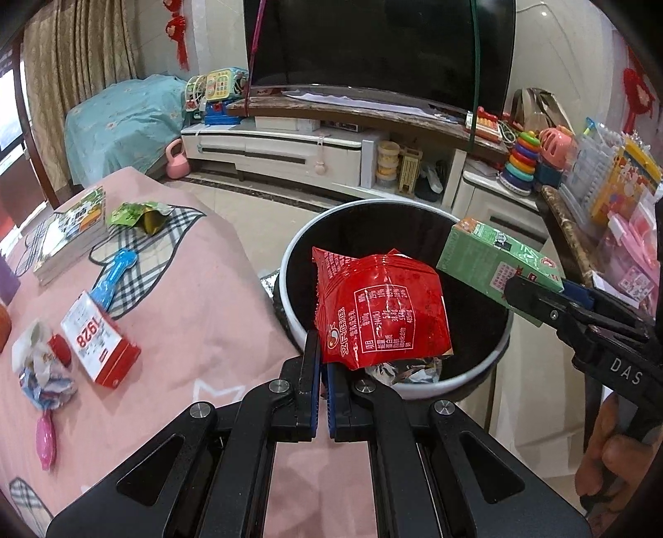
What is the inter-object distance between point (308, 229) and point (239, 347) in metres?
0.121

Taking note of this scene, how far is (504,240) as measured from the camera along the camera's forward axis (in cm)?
12.6

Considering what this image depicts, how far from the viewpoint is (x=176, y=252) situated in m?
0.251

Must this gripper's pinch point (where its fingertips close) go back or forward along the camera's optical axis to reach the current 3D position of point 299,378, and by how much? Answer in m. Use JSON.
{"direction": "back", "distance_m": 0.045}

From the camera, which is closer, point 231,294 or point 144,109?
point 231,294

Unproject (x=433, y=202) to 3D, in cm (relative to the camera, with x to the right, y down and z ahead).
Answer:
(47.4, -29.0, 96.1)

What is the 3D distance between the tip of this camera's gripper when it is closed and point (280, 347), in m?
0.054

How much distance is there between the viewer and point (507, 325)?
0.499ft

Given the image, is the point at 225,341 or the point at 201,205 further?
the point at 201,205

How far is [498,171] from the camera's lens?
2.467ft

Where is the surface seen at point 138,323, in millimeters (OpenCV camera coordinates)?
(-170, 48, 194)

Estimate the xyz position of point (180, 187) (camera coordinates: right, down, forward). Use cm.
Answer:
(-85.8, -52.3, 136.1)

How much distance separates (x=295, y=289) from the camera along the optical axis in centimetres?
20.7

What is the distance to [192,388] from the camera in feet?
0.520

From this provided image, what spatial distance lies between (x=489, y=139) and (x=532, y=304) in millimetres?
907

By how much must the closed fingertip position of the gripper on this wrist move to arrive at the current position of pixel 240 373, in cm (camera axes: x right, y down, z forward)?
(-5.5, 3.7, 3.6)

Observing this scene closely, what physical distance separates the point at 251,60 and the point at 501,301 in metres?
1.294

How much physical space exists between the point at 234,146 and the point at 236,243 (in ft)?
3.687

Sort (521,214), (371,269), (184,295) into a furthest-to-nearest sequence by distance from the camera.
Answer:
(521,214), (184,295), (371,269)

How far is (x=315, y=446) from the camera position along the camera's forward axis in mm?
134

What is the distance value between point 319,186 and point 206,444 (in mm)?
1145

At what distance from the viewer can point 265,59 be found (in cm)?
92.5

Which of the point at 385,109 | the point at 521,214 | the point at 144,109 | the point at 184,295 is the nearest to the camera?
the point at 184,295

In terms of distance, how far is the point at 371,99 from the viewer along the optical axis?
88.7 centimetres

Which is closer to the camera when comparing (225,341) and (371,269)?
(371,269)

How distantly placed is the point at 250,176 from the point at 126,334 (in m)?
1.267

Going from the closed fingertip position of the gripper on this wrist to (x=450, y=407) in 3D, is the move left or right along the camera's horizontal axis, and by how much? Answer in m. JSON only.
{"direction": "right", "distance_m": 0.041}
